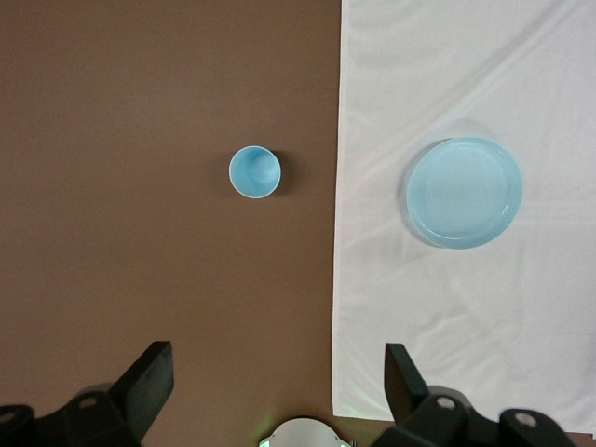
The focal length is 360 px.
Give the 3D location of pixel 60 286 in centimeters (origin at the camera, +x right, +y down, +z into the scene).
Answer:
(-45.2, 11.1, 67.4)

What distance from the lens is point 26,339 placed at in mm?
703

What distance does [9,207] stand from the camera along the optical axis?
2.122 feet

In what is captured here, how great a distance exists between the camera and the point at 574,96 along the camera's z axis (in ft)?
1.827

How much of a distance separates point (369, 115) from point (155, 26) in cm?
37.0

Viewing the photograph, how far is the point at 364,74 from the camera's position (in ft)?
1.860

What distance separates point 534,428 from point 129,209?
0.658 metres

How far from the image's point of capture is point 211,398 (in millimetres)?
710

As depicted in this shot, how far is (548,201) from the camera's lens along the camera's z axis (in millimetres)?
592

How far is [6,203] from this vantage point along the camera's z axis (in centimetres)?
64.5

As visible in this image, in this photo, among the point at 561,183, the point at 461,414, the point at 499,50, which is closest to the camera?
the point at 461,414

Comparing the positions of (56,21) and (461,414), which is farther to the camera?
(56,21)

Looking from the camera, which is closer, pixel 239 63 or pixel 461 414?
pixel 461 414

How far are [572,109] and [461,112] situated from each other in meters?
0.170

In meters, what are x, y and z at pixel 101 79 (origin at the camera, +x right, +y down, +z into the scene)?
(-0.330, -0.244, 0.591)

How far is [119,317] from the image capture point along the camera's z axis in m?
0.682

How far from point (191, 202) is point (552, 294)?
65.1 centimetres

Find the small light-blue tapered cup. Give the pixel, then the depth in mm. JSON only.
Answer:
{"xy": [254, 172], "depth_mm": 605}
